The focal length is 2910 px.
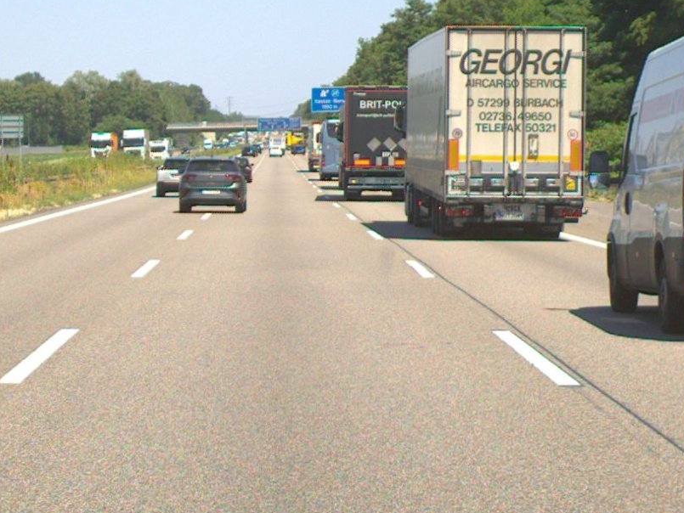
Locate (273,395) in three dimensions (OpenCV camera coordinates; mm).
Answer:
(-448, 897, 18954)

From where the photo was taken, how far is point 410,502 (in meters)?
13.2

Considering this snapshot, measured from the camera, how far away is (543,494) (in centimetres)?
1349

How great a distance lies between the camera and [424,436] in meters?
16.2

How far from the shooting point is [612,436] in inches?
639

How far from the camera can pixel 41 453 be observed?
15224mm

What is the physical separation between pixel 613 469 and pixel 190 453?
7.50ft

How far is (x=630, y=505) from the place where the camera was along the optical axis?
42.9ft

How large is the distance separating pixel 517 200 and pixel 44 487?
130 feet

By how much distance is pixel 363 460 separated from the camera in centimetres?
1494

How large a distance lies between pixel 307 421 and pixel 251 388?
247 cm

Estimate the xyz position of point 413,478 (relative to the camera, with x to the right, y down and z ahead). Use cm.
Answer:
(35, 107, 1416)

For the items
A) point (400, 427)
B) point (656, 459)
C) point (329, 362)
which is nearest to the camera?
point (656, 459)

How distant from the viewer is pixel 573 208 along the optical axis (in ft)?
174

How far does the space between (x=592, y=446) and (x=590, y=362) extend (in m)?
6.23

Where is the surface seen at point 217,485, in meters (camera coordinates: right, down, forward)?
(-0.59, 1.07, 13.80)

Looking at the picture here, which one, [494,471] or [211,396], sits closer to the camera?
[494,471]

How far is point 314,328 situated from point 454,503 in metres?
13.3

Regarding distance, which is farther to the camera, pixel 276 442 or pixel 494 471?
pixel 276 442

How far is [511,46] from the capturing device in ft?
174

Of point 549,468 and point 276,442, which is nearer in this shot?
point 549,468

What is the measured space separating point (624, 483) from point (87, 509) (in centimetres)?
272

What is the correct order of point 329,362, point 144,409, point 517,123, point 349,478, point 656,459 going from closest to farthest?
point 349,478, point 656,459, point 144,409, point 329,362, point 517,123
